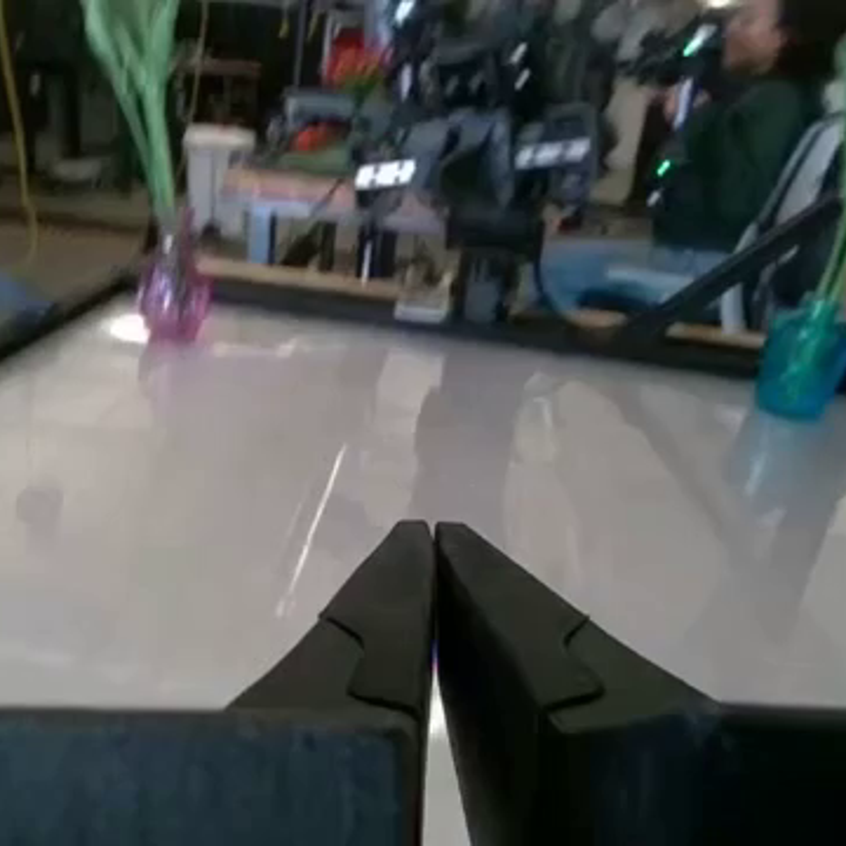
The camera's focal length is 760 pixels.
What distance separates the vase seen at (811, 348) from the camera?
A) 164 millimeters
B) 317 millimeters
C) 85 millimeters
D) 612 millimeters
D)
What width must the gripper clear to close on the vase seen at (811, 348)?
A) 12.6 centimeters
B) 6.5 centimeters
B)
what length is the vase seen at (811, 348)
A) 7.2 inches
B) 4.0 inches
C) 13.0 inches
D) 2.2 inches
B)
